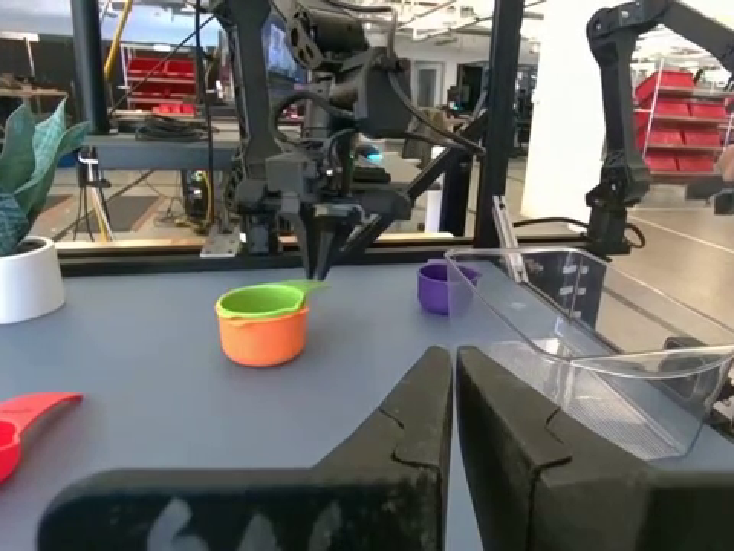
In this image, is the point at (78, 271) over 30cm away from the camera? yes
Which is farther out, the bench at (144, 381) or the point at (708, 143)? the point at (708, 143)
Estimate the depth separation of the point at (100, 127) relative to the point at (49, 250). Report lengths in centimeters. 50.5cm
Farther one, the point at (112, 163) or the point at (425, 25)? the point at (425, 25)
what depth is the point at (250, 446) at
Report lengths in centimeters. 36.7cm
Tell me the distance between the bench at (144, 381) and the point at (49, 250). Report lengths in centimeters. 24.4cm
